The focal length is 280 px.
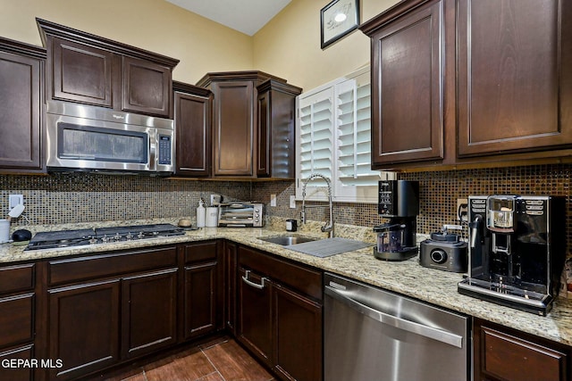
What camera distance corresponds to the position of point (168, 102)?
234 cm

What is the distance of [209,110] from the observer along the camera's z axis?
2598 millimetres

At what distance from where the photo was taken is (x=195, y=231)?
96.2 inches

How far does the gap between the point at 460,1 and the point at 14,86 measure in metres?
2.54

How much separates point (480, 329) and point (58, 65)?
8.83 ft

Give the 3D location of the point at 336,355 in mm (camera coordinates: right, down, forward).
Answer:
(248, 811, 1385)

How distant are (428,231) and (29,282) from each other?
232cm

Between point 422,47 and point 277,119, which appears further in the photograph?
point 277,119

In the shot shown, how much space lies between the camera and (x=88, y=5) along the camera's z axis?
2373mm

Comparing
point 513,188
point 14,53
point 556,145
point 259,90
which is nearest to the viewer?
point 556,145

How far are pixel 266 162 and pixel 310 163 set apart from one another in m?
0.39

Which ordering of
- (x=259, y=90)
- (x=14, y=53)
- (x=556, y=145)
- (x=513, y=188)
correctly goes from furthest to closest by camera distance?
(x=259, y=90), (x=14, y=53), (x=513, y=188), (x=556, y=145)

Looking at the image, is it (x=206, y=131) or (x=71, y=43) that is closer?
(x=71, y=43)

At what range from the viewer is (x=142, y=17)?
2617 millimetres

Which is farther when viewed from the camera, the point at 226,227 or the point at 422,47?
the point at 226,227

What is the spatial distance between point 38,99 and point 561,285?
2922 mm

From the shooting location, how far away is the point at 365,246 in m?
1.83

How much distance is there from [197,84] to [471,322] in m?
2.89

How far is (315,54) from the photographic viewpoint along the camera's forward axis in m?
2.51

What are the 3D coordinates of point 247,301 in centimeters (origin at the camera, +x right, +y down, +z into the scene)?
(-28, 81, 207)

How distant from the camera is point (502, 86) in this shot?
1102 mm

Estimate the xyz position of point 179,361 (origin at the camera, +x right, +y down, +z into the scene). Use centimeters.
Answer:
(-78, 125, 206)

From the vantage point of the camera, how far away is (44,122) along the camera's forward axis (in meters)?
1.87
